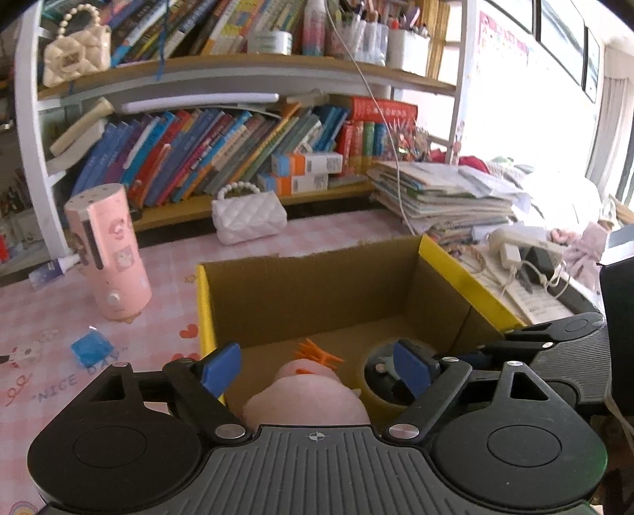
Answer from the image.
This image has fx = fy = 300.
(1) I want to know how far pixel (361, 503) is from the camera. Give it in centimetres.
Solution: From the lens, pixel (361, 503) is about 4.0 centimetres away.
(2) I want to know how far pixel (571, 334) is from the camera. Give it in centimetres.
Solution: From the lens, pixel (571, 334) is about 13.6 centimetres away.
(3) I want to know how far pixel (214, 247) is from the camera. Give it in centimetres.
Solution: From the lens, pixel (214, 247) is about 49.7 centimetres away.
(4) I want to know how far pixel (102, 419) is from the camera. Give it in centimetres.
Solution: From the lens, pixel (102, 419) is about 5.4 centimetres away.
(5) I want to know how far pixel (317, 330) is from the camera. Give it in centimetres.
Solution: From the lens, pixel (317, 330) is about 34.0 centimetres away.
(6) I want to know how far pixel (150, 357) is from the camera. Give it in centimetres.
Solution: From the lens, pixel (150, 357) is about 29.2 centimetres away.
